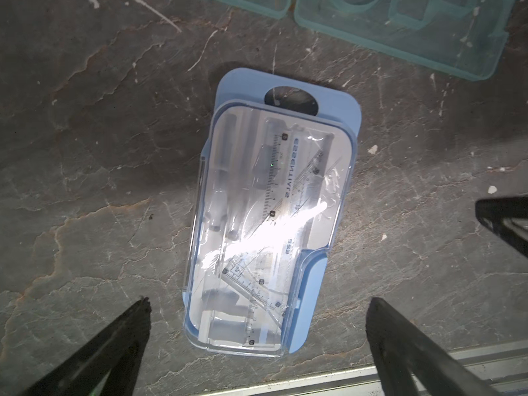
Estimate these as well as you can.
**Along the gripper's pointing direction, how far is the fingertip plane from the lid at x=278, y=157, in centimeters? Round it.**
~8 cm

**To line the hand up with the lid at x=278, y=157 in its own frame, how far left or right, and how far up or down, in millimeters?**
14 mm to the right, then 38 mm up

